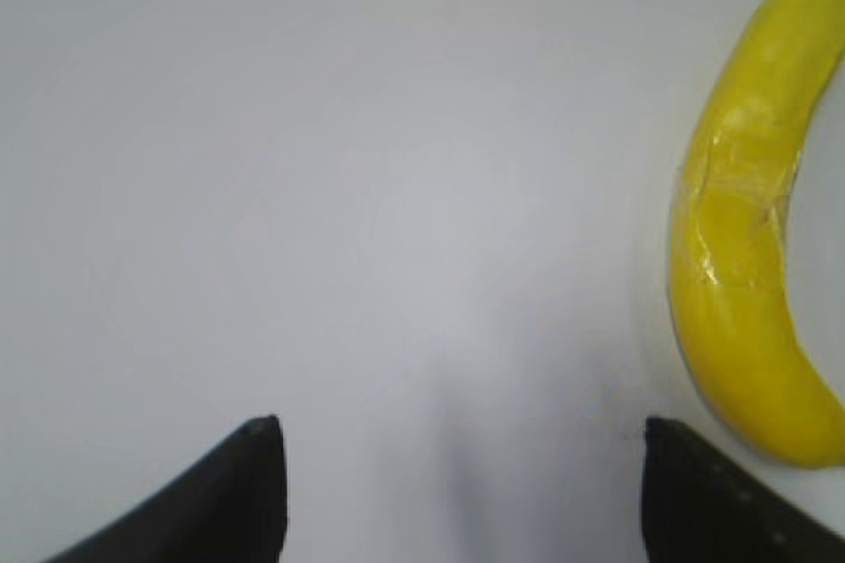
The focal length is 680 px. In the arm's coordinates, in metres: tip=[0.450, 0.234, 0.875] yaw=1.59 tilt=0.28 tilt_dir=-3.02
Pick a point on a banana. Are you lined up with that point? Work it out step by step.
Banana: at (748, 363)
Going straight down, the gripper lands at: (467, 361)
Gap right in the picture ~ 0.079 m
Gap up in the picture ~ 0.005 m
Picture right, in the arm's axes = (cos(yaw), sin(yaw)) = (cos(1.59), sin(1.59)) = (-0.019, 1.000)
Picture up, in the arm's axes = (-sin(yaw), cos(yaw)) = (-1.000, -0.019)
Move = gap right * picture right + gap up * picture up = 0.079 * (-0.019, 1.000) + 0.005 * (-1.000, -0.019) = (-0.007, 0.079) m
New position = tip + move = (0.450, 0.234) + (-0.007, 0.079) = (0.443, 0.313) m
Distance to move = sqrt((-0.007)**2 + 0.079**2) = 0.079 m
Lined up (within 0.02 m)? 0.079 >= 0.02, so no
